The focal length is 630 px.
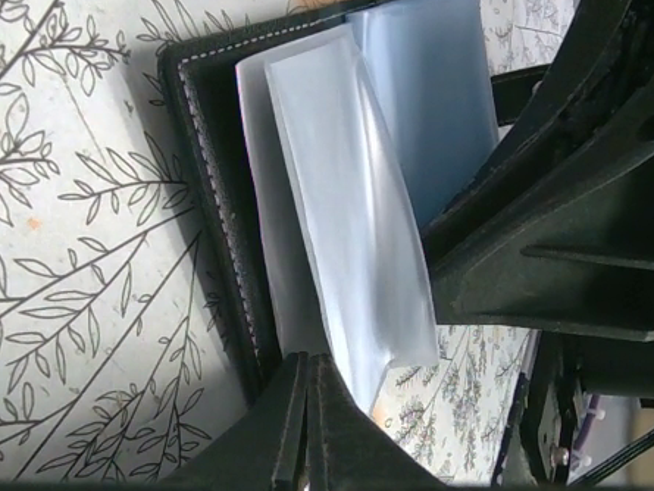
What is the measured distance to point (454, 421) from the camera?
249mm

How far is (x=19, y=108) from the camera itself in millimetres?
97

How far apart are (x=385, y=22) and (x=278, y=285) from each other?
91 mm

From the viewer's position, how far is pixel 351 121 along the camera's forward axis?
151 millimetres

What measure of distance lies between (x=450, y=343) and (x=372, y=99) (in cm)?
12.4

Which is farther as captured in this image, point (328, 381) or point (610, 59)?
point (610, 59)

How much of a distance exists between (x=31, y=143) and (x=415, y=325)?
106 mm

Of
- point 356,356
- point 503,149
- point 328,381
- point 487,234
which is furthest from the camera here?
point 503,149

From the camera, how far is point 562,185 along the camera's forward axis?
173 millimetres

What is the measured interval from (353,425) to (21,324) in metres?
0.053

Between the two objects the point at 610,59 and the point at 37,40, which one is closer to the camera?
the point at 37,40

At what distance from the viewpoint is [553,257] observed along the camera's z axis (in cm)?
18.2

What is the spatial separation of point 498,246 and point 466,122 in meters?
0.074

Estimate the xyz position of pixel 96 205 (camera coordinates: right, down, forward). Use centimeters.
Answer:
(-3.9, -0.7, 10.8)

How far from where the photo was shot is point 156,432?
0.381 ft

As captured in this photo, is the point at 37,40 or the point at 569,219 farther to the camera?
the point at 569,219

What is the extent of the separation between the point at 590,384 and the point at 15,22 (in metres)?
0.372

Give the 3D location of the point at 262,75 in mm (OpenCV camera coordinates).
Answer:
(-13, -34, 129)

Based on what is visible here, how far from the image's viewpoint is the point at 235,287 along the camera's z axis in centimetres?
13.0

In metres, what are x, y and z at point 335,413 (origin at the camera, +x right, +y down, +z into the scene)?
(0.001, 0.028, 0.102)

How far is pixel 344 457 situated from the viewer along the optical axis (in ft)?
0.275

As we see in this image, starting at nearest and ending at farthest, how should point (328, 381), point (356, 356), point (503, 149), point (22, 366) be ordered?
1. point (22, 366)
2. point (328, 381)
3. point (356, 356)
4. point (503, 149)

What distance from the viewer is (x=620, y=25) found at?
19.4cm
